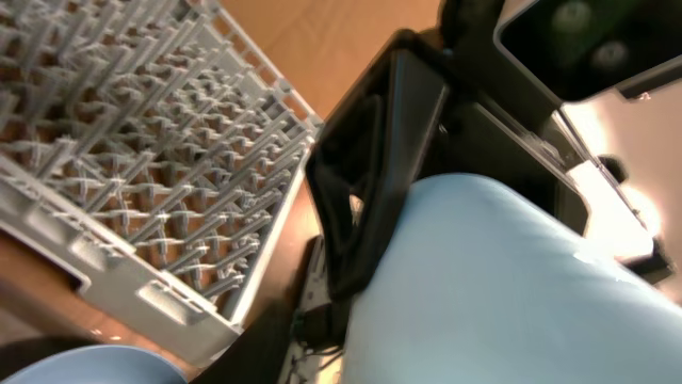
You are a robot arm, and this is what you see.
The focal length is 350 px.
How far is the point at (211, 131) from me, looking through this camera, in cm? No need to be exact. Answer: 57
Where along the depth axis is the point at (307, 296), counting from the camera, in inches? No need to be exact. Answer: 23
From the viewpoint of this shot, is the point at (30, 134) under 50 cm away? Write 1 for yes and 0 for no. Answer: 1
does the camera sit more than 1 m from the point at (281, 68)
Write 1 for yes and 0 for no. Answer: 0
